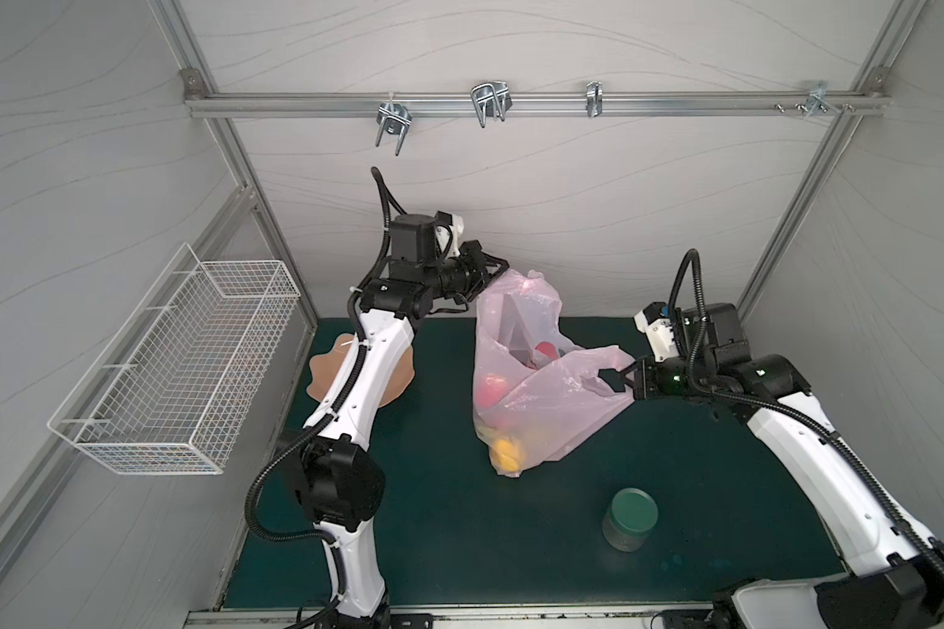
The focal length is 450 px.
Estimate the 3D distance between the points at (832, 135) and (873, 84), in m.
0.097
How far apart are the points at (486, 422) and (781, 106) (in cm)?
79.0
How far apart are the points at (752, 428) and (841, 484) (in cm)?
10.2
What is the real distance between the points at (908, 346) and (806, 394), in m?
0.424
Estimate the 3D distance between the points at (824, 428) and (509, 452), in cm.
55.1
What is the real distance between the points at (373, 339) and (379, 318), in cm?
3.3
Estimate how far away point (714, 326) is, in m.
0.563
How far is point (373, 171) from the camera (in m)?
0.640
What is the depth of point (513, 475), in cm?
94.5
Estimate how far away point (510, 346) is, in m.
0.991
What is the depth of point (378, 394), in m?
0.553
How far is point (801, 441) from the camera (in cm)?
47.2
